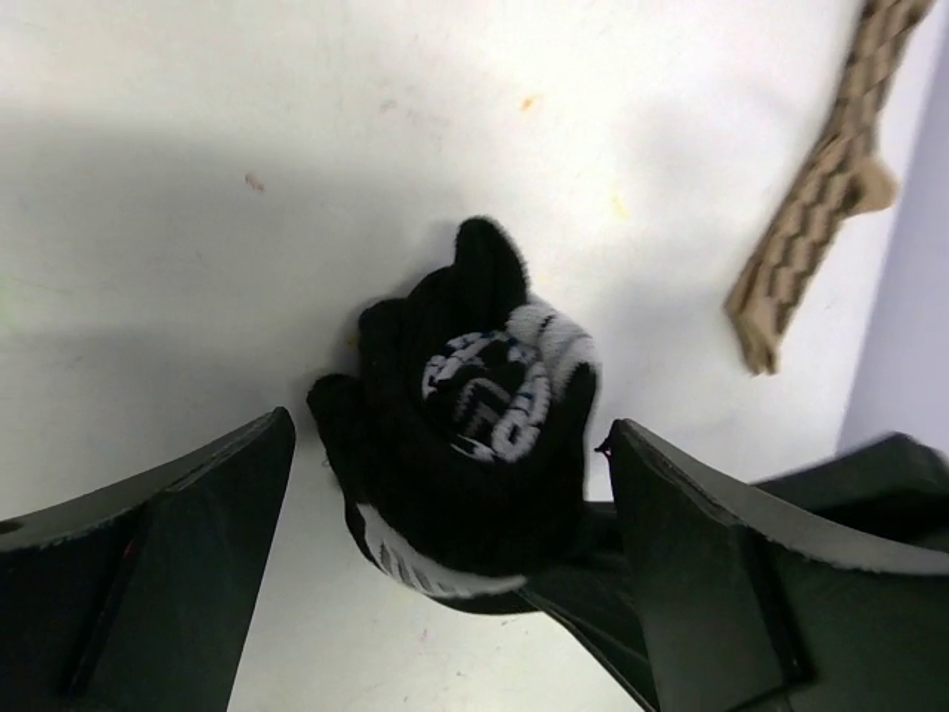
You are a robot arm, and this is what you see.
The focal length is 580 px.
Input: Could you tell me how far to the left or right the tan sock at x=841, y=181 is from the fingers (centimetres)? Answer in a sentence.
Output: Lining my fingers up with the tan sock at x=841, y=181 takes a sideways move of 26.0 centimeters right.
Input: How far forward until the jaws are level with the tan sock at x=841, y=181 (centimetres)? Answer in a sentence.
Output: The fingertips would come level with the tan sock at x=841, y=181 after a forward move of 27.3 centimeters.
